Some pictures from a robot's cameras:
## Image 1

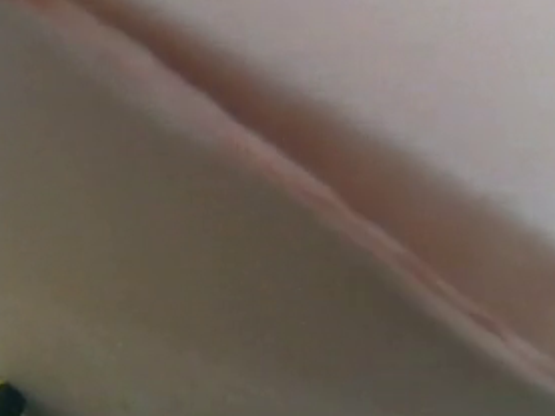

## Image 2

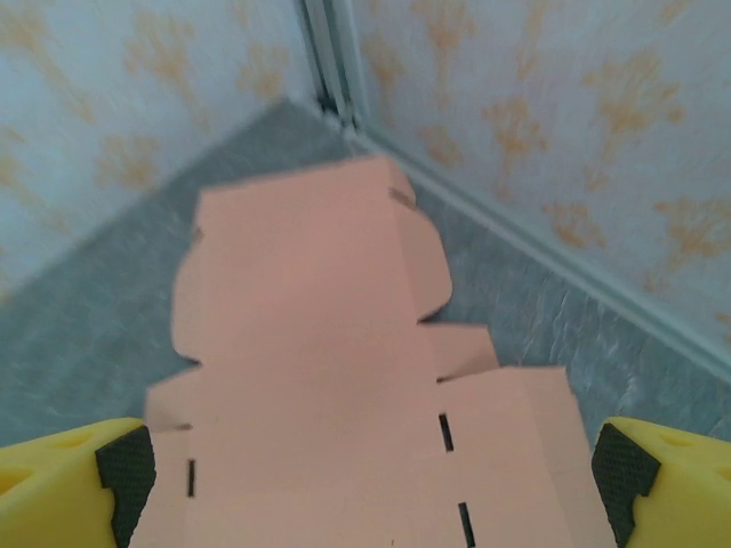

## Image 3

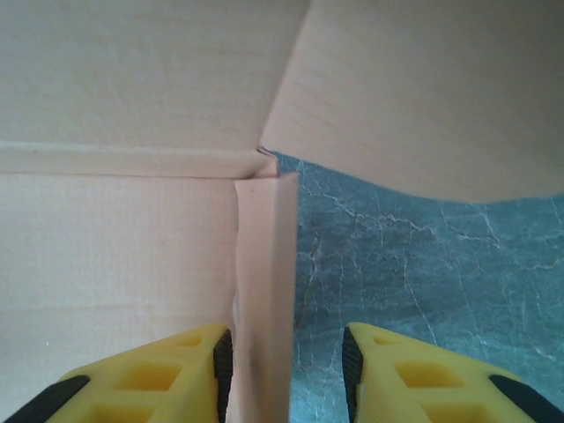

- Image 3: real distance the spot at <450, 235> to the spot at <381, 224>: 28 mm
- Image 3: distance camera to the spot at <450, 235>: 140 mm
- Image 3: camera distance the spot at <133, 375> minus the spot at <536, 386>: -58 mm
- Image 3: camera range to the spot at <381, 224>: 147 mm
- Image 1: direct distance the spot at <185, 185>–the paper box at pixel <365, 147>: 13 mm
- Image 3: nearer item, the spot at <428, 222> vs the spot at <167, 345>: the spot at <167, 345>
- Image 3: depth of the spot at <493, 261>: 135 mm
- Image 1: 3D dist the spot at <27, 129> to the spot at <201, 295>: 18 mm
